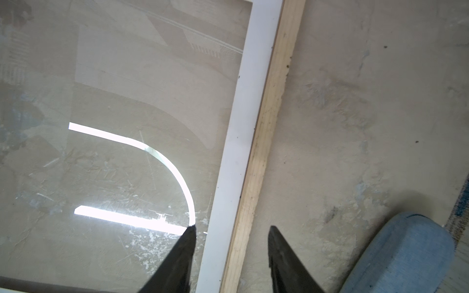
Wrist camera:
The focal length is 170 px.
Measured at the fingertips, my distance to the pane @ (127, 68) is 0.16 m.
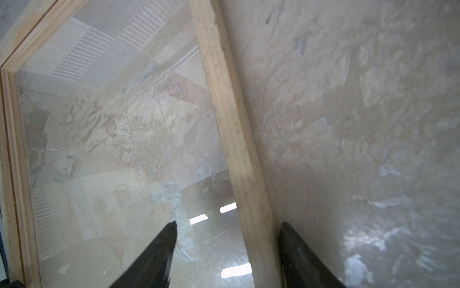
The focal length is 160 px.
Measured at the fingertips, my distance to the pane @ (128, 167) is 0.11 m.
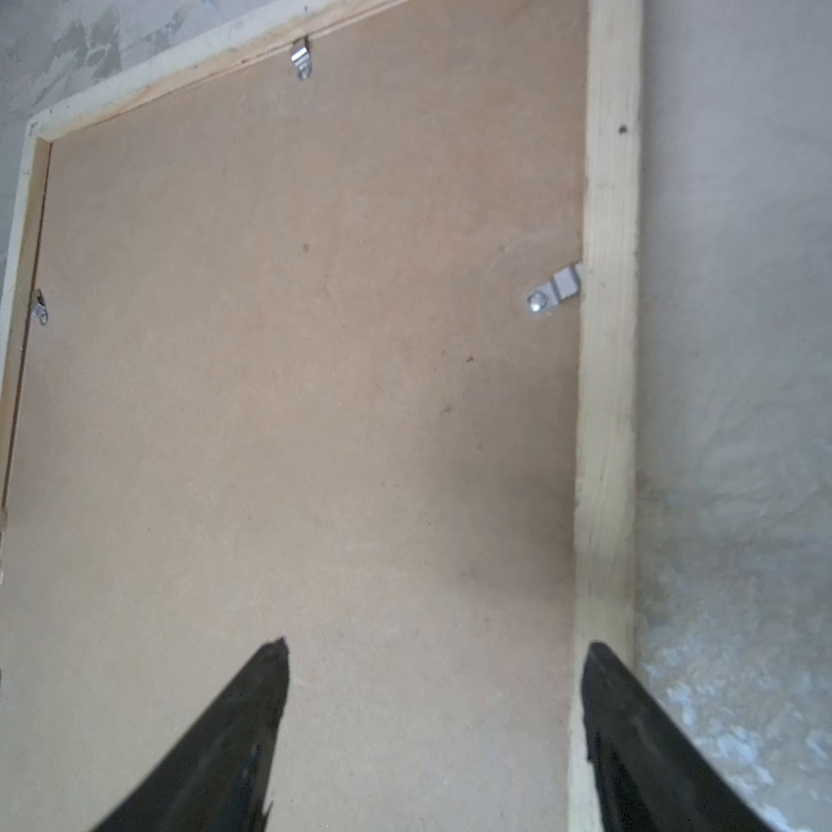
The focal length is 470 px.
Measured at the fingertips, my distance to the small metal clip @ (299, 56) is 0.24 m.
